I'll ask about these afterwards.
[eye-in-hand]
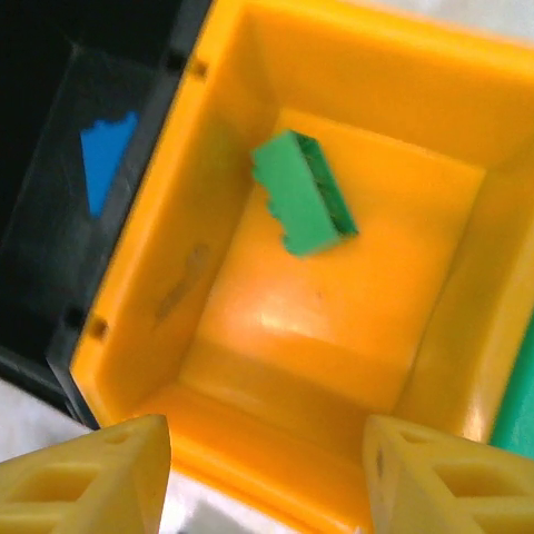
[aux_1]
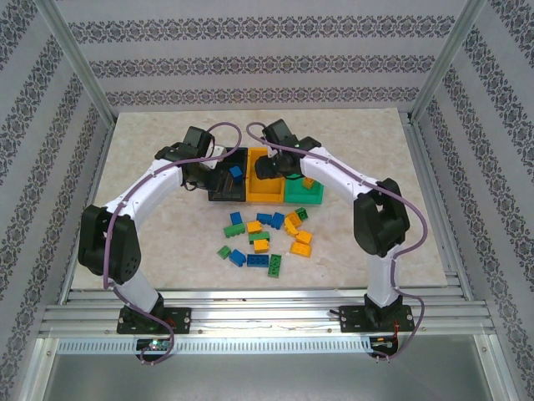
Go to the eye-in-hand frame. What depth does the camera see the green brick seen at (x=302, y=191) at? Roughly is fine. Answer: 174 mm
